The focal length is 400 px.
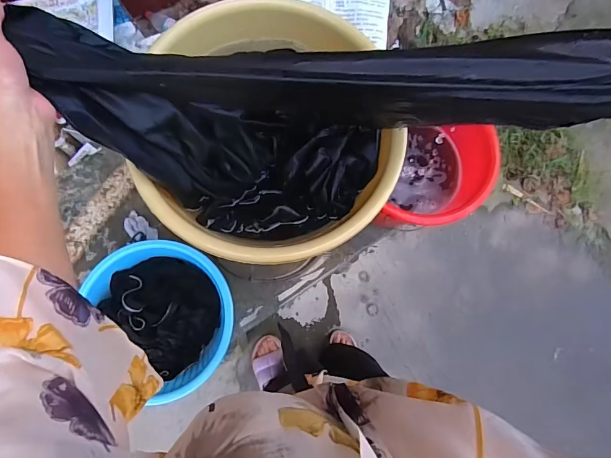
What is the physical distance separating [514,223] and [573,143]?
40.3cm

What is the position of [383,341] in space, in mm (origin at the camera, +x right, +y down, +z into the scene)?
(300, 438, 1592)

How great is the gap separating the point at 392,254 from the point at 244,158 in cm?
117.7

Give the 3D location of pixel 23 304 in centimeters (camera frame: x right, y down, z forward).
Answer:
(-22.3, 5.9, 30.1)

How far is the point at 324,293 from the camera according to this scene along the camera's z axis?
4.838ft

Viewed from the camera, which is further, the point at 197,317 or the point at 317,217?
the point at 197,317

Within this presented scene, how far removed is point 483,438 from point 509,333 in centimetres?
169.8

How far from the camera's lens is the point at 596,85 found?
0.386 m

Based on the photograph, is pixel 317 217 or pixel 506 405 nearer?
pixel 317 217

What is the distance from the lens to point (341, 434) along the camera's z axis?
28.0cm

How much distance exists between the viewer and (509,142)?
5.453ft

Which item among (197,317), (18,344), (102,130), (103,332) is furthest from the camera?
(197,317)

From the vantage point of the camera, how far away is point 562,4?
72.78 inches

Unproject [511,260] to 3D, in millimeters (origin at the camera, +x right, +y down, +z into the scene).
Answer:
(852, 127, 1718)

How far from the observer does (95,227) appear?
3.371 ft

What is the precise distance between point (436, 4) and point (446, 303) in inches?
49.95

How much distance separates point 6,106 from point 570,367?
2020 mm

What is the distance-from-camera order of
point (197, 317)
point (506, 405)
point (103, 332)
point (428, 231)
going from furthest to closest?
point (506, 405)
point (428, 231)
point (197, 317)
point (103, 332)

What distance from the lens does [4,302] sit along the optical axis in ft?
0.979

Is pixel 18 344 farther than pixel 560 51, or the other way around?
pixel 560 51

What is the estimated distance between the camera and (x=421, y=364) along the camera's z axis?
5.643 ft

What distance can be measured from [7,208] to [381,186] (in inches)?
16.63

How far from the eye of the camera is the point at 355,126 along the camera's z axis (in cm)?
54.1
